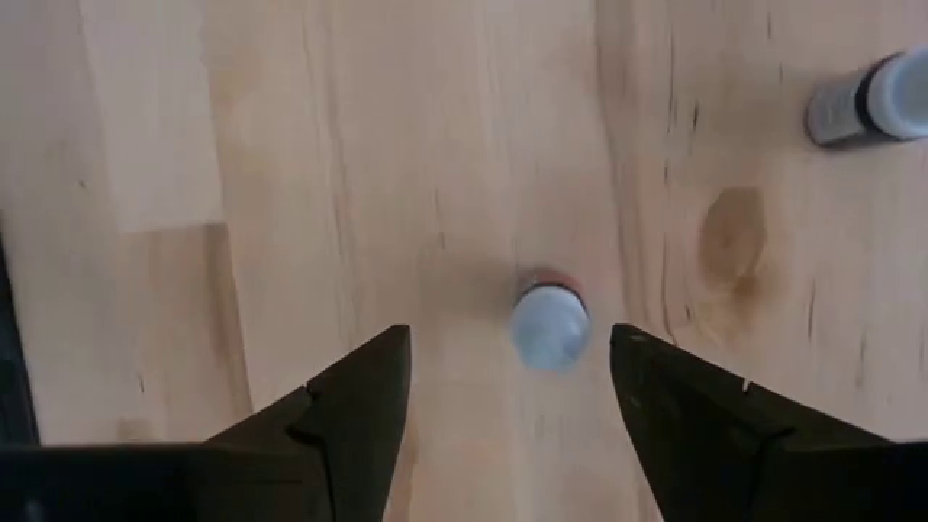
Input: need to line the fingers up with the white dropper cap at (896, 96), which way, left or right?
Output: Right
Input: need to line the fingers up with the small bottle at (867, 108), which way, left or right?
Output: Right
Input: Looking down the gripper's axis, how far ahead of the tips is the small bottle at (867, 108)? Answer in millimetres.
Output: ~6 mm
Input: How far vertically does the white dropper cap at (896, 96) sit from the gripper's forward line, in the gripper's own frame? Answer in millimetres.
Output: 54 mm up
Input: How far above or below the gripper's pointing line is the small bottle at (867, 108) in the wrist camera image? Answer in millimetres.
Output: 52 mm up
